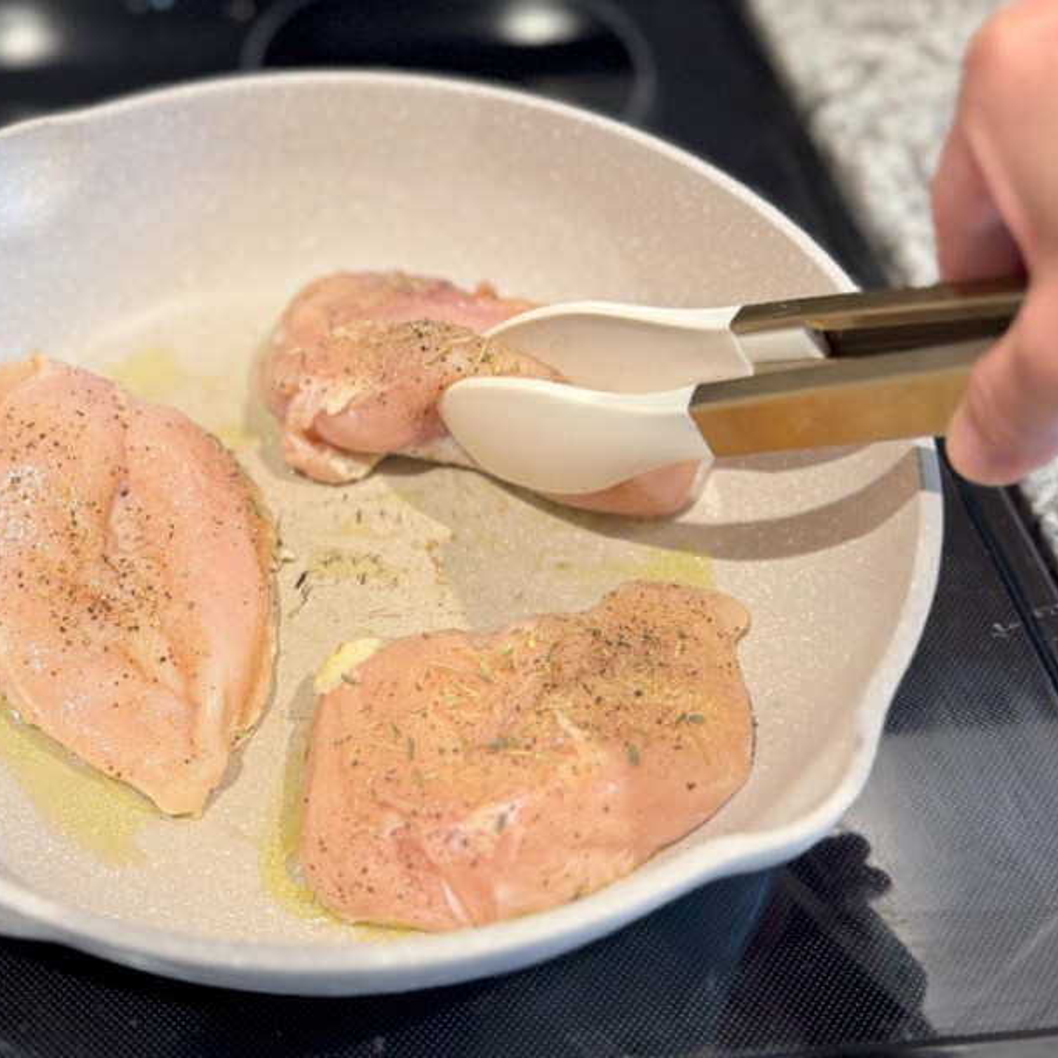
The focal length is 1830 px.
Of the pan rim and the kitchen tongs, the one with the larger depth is the kitchen tongs.
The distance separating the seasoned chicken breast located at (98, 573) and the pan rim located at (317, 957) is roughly 0.146 m.
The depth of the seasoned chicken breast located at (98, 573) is 0.489 m.
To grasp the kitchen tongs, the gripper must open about 0.036 m.
